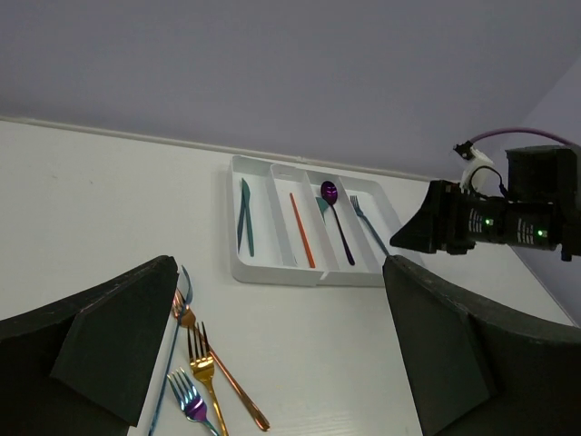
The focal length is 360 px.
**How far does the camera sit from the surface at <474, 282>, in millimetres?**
~715 mm.

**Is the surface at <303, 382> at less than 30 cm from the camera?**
No.

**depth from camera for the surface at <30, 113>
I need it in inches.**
~25.1 in.

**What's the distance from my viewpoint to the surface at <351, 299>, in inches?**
~22.6 in.

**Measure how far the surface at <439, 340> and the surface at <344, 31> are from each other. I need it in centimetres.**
~69.1 cm.

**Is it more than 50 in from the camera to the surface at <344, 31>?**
No.

